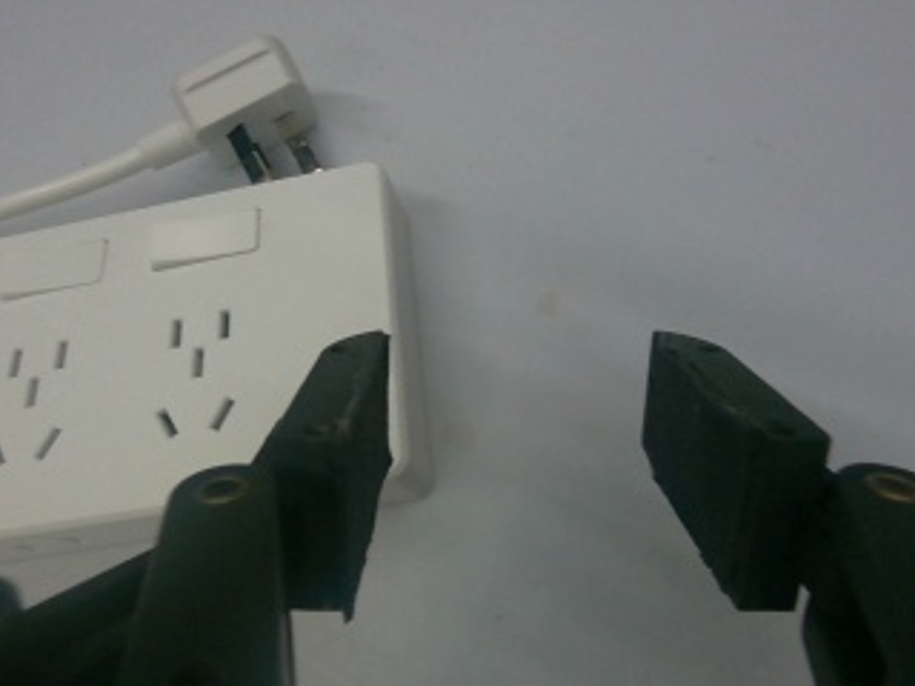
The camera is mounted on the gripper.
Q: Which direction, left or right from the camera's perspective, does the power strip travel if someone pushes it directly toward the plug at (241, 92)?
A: right
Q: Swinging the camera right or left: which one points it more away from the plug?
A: right
